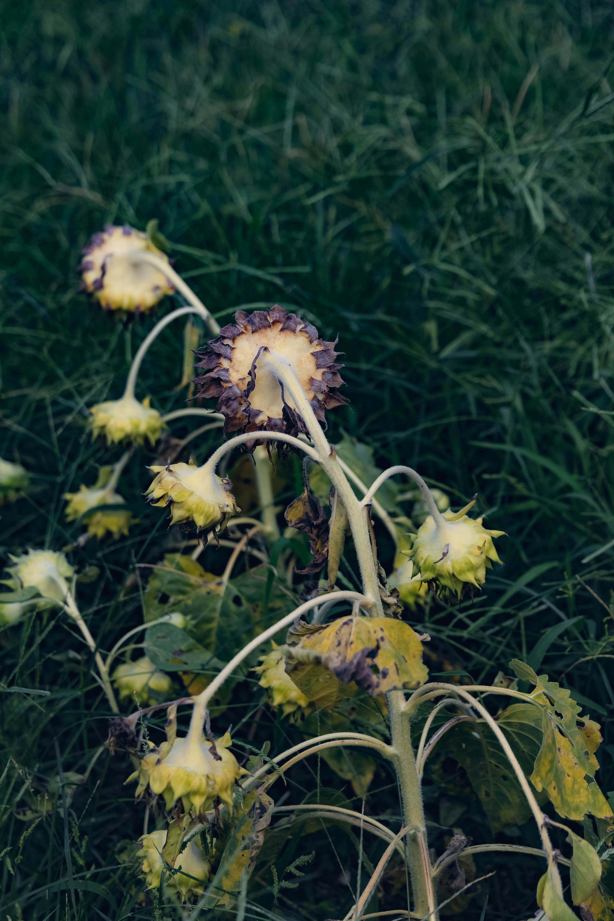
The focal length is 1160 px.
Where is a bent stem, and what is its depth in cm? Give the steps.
Position in the image: (262, 639)
Edges: (194, 698), (356, 591)
Apparent span = sqrt((356 - 194)**2 + (698 - 591)**2) = 194 px
True span ~ 19.4 cm
Distance = focal length * true span / apparent span = 1160 * 19.4 / 194 = 116.0 cm
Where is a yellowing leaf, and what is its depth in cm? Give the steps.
Position in the image: (365, 653)
Edges: (284, 647), (424, 666)
Apparent span = sqrt((424 - 284)**2 + (666 - 647)**2) = 141 px
True span ~ 13.8 cm
Distance = focal length * true span / apparent span = 1160 * 13.8 / 141 = 113.5 cm
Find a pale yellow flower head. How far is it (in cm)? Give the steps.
Position in the image: (190, 772)
Edges: (128, 777), (247, 771)
Apparent span = sqrt((247 - 128)**2 + (777 - 771)**2) = 119 px
True span ~ 11.8 cm
Distance = focal length * true span / apparent span = 1160 * 11.8 / 119 = 115.0 cm
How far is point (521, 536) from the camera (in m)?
1.734
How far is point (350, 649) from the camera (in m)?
1.127
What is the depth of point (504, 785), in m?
1.375
